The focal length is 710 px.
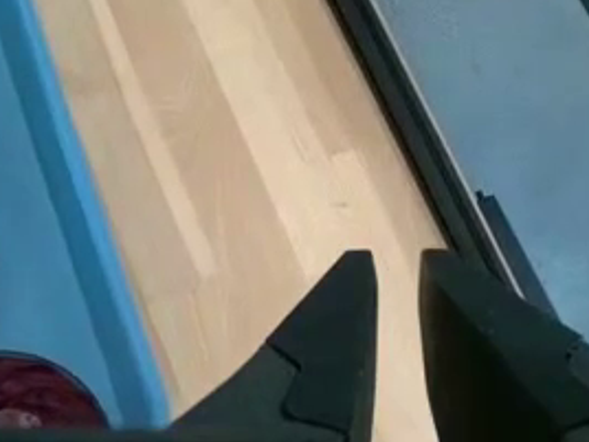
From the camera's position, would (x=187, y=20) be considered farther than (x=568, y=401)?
Yes

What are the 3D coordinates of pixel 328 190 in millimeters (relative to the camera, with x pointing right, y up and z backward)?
(22, 20, -455)

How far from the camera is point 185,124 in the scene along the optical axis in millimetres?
438

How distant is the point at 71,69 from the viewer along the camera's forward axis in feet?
1.40

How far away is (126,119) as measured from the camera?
0.43 metres

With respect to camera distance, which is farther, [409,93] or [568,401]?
[409,93]

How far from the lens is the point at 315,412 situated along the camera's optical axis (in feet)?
0.20

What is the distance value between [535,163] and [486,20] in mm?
389

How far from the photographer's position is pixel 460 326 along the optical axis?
0.08 metres

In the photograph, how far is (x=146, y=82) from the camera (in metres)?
0.44

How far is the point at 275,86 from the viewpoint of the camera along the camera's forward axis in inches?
18.30

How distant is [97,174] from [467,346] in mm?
360

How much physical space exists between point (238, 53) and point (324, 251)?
5.55 inches

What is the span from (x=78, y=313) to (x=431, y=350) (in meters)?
0.32

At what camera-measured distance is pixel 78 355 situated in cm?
38.0

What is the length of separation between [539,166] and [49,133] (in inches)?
58.99

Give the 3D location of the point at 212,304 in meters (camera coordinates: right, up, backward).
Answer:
(-0.047, -0.047, -0.412)

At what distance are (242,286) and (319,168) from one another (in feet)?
0.30

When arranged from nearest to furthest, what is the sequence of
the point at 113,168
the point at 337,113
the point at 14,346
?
the point at 14,346, the point at 113,168, the point at 337,113

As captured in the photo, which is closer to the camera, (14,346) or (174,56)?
(14,346)

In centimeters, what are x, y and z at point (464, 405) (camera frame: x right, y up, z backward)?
(2.0, -2.1, -8.3)

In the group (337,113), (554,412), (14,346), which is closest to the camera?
(554,412)

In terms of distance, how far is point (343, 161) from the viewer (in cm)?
46.4
